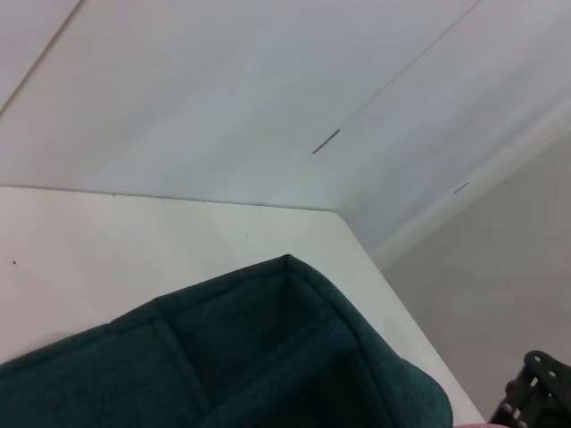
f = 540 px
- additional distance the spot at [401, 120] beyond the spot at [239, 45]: 11.6 inches
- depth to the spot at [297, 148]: 24.2 inches
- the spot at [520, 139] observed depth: 44.4 inches
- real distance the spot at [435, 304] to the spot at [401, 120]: 35.1 inches
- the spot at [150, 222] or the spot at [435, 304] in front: The spot at [150, 222]
